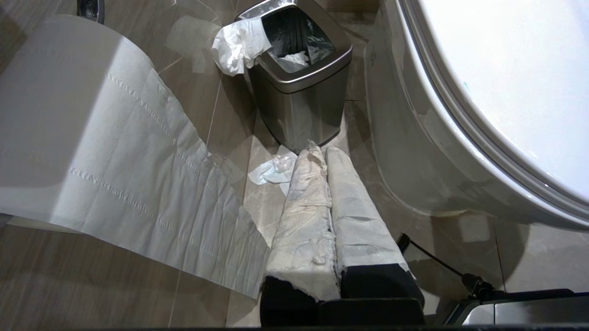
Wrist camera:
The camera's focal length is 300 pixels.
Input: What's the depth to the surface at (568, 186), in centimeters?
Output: 27.2 centimeters
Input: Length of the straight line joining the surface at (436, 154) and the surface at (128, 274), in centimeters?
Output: 41.6 centimeters
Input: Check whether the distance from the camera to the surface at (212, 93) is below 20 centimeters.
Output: No
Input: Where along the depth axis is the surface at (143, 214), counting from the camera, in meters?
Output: 0.178 meters
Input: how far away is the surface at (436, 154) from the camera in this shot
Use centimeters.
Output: 42.4 centimeters
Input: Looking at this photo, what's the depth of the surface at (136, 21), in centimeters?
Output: 29.3 centimeters
